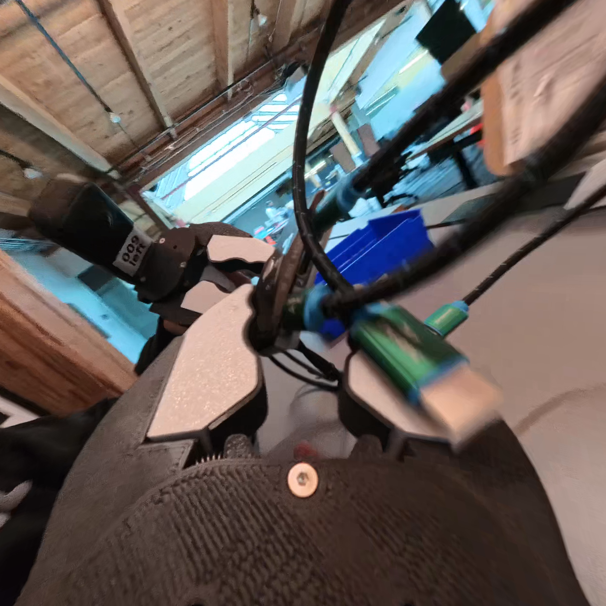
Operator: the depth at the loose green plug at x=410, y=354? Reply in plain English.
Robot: Looks like 7.2 cm.
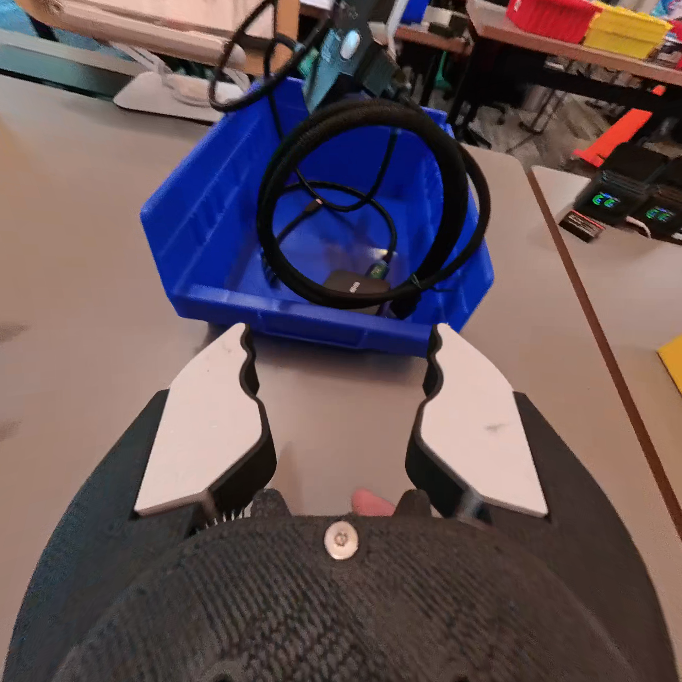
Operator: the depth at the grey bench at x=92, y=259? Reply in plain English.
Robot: Looks like 26.7 cm.
